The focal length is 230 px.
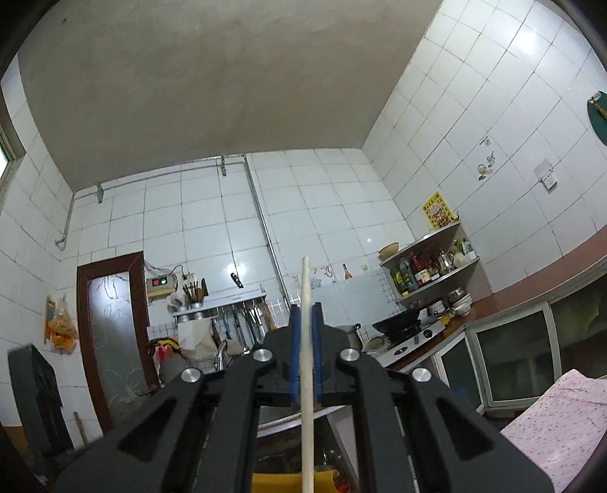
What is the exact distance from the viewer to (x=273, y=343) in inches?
3.36

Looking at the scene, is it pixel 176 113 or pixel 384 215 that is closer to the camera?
pixel 176 113

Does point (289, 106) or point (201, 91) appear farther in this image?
point (289, 106)

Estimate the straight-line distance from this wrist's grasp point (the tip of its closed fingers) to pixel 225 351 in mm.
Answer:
1083

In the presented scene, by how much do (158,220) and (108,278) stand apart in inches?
23.61

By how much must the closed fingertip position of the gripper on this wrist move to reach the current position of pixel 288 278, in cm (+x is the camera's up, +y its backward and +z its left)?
(-16.4, -143.3, 10.5)

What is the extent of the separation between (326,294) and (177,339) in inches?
39.85

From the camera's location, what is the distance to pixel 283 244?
1.679 meters

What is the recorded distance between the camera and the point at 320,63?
53.91 inches

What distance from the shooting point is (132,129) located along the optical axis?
1.261 meters

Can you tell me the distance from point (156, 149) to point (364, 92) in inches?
74.88

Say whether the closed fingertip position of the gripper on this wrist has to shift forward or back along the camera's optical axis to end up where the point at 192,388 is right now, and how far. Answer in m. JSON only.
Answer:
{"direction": "back", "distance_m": 0.072}

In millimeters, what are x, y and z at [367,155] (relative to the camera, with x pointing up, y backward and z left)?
(1055, -2423, -719)

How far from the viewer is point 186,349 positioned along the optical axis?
1.041 m

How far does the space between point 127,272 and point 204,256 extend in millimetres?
609

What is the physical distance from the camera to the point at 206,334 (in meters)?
1.147

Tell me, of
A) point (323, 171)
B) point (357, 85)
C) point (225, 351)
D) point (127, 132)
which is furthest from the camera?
point (323, 171)

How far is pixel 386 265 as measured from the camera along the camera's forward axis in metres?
1.790

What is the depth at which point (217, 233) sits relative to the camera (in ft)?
5.220

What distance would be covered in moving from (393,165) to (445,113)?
0.805m

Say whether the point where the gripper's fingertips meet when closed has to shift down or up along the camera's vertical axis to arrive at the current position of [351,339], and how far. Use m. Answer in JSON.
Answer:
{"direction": "down", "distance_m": 0.406}

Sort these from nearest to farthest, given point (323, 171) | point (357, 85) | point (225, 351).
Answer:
1. point (225, 351)
2. point (357, 85)
3. point (323, 171)

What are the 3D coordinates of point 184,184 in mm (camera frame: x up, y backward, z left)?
(539, -1707, 988)

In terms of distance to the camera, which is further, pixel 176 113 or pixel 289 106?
pixel 289 106

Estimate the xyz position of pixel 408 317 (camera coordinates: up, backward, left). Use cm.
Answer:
(-39.1, -119.3, -59.2)

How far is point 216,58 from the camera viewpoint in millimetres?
1099

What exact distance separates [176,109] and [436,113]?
2.034 metres
